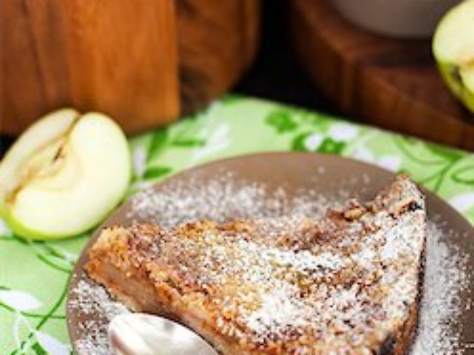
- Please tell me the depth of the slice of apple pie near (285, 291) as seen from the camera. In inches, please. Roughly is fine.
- Estimated at 25 in.
